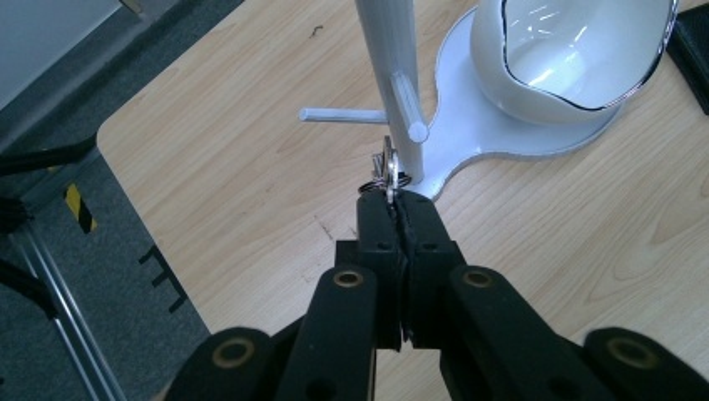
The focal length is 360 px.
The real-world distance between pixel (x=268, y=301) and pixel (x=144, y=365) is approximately 96.2 centimeters.
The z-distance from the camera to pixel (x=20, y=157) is 104.3 centimeters.
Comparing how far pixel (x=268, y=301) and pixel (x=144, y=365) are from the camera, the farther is pixel (x=144, y=365).
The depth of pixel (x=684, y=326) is 27.7 centimeters.
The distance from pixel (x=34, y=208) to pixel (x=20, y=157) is 27.4 centimeters.
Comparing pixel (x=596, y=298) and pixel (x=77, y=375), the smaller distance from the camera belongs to pixel (x=596, y=298).
